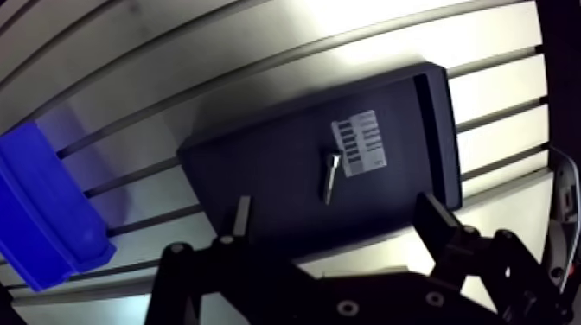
> The white label — how wide is it in reality?
The estimated width of the white label is 1.4 inches.
> Please report the distance between the lens and the white label.
The white label appears at a camera distance of 10.0 inches.
